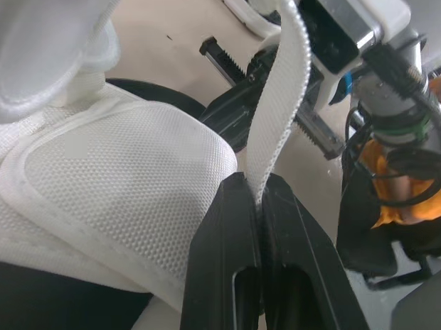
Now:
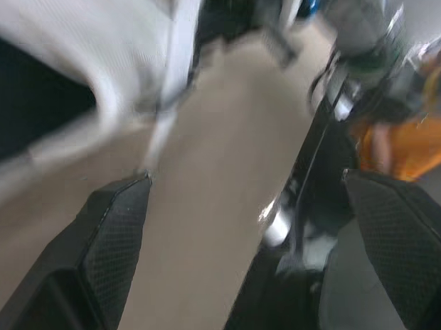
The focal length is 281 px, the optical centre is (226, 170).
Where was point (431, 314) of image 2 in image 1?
on the gripper
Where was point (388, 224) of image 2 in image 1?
on the gripper
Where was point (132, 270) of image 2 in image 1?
on the gripper
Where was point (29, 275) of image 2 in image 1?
on the gripper
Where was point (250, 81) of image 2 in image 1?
hidden
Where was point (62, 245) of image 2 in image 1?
on the gripper
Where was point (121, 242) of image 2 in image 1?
on the gripper
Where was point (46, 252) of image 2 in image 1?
on the gripper
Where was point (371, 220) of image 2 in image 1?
on the gripper
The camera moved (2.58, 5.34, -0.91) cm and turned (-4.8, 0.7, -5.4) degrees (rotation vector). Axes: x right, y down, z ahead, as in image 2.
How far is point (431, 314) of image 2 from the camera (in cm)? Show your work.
In image 1: it moves with the camera, so can't triangulate
Depth ≈ 6.1 cm
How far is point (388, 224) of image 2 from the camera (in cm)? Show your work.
In image 1: it moves with the camera, so can't triangulate
Depth ≈ 7.5 cm
